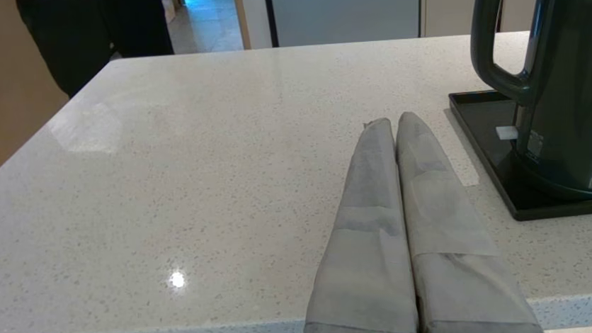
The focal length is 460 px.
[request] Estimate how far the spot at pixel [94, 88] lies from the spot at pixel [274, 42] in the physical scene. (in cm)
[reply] My estimate is 150.2 cm.
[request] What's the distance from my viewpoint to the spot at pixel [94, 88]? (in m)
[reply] 0.786 m.
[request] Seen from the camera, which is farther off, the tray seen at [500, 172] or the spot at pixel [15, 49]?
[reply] Probably the spot at pixel [15, 49].
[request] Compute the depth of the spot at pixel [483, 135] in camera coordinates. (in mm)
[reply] It's 523 mm away.
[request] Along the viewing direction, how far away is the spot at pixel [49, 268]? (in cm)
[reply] I'd say 44.5 cm.
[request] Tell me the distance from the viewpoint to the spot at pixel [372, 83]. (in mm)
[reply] It's about 693 mm away.
